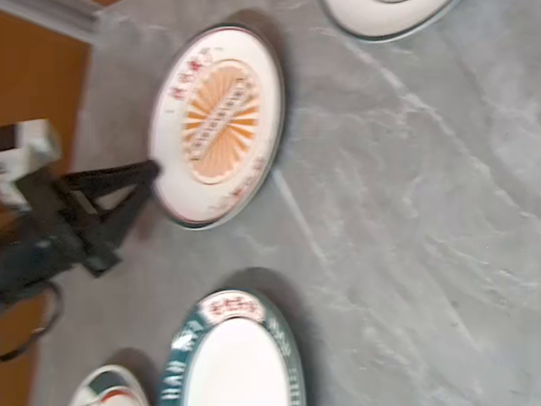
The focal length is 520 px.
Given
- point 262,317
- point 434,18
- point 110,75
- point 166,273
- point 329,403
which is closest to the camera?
point 434,18

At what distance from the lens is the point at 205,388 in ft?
1.579

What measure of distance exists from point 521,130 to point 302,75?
0.218 m

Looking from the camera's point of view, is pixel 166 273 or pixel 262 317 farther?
pixel 166 273

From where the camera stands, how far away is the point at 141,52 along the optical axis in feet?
2.301

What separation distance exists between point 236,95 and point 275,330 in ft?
0.717

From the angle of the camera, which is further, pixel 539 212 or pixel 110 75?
pixel 110 75

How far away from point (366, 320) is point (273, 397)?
0.105 m

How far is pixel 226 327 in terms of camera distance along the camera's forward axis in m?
0.467

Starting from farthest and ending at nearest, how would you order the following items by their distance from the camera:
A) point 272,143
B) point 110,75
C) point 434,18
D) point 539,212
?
point 110,75 → point 272,143 → point 434,18 → point 539,212

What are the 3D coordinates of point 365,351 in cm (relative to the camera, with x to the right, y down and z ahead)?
(6.6, 9.5, 35.6)

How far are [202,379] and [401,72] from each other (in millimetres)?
295

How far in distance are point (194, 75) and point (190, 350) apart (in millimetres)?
253

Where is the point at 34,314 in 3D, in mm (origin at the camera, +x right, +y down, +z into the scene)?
(-278, 131, 780)

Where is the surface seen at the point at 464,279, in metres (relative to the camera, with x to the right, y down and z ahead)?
(0.119, 0.044, 0.303)

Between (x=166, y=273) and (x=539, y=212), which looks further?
(x=166, y=273)

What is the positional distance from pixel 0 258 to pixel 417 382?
1.168ft

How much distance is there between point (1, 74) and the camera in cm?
81.3

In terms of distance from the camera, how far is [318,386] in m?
0.386

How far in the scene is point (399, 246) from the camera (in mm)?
349

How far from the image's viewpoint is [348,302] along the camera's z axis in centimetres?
37.7

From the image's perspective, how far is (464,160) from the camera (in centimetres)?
31.9

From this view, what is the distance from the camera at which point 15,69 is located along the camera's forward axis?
82.4 cm
